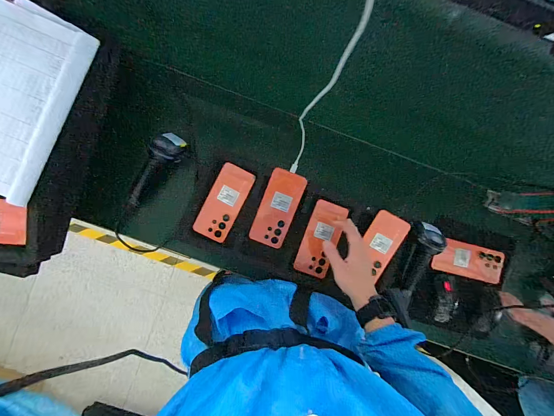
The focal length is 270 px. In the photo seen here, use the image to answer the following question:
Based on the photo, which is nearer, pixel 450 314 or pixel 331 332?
pixel 331 332

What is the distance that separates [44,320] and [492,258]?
1.69m

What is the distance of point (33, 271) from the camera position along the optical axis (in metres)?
0.49

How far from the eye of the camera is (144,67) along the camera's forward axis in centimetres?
50.4

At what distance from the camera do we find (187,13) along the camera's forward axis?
50.7cm

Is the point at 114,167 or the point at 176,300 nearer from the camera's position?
the point at 114,167

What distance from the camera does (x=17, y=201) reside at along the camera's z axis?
1.428 ft

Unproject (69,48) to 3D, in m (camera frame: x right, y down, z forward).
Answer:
(-0.325, -0.250, 0.427)

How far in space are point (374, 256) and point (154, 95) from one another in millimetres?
564

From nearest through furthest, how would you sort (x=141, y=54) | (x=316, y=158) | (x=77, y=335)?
(x=141, y=54), (x=316, y=158), (x=77, y=335)

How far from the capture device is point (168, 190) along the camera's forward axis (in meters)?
0.59

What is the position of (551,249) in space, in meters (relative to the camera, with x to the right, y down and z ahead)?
(0.619, 0.093, 0.615)

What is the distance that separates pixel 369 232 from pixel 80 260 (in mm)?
1301

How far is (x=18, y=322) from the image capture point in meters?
1.23

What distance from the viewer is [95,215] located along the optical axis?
0.55 meters

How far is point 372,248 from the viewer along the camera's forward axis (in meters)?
0.61

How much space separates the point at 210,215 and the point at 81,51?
35.4 cm

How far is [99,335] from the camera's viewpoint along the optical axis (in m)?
1.24

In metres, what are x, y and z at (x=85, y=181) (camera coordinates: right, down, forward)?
(-0.357, -0.049, 0.508)

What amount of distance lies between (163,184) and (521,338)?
2.676 ft

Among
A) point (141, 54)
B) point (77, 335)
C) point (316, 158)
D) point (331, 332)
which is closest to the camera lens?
point (331, 332)

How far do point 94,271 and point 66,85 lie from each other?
1075 millimetres

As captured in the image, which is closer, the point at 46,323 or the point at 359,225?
the point at 359,225
